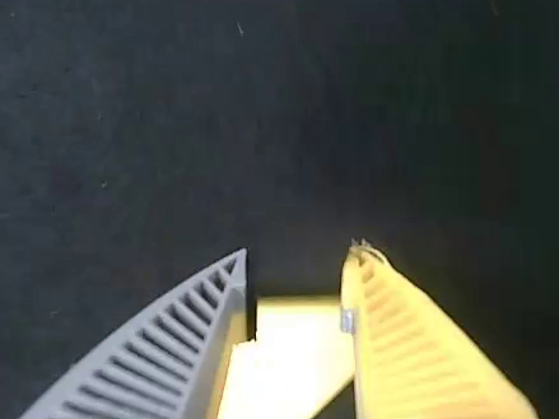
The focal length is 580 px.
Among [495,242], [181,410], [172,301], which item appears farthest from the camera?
[495,242]

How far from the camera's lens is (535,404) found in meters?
0.155

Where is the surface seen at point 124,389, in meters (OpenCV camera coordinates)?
(-0.024, 0.027, 0.090)

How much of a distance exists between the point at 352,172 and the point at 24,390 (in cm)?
10.9

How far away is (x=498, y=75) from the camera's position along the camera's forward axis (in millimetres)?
145

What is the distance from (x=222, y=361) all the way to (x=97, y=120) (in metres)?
0.083

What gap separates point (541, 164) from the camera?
146 mm

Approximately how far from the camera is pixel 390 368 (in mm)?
96

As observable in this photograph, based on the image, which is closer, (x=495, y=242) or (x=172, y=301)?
(x=172, y=301)

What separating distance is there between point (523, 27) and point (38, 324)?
0.150 m

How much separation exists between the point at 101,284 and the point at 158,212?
26mm

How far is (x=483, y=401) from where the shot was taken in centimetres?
8.7

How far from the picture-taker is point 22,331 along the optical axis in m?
0.164

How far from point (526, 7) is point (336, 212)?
0.070 metres

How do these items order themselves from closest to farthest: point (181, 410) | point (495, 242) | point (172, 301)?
point (181, 410) < point (172, 301) < point (495, 242)

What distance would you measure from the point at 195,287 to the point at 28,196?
0.239 feet

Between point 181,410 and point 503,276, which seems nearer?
point 181,410

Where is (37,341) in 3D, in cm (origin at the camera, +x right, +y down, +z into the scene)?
(-6.7, 3.7, 16.4)

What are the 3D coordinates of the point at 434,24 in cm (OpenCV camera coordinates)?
(4.0, -4.8, 14.8)

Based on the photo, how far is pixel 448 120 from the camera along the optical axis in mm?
147

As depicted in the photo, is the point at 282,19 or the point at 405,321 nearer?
the point at 405,321

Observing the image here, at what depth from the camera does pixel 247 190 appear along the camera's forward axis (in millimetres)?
157

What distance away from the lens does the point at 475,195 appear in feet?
0.488
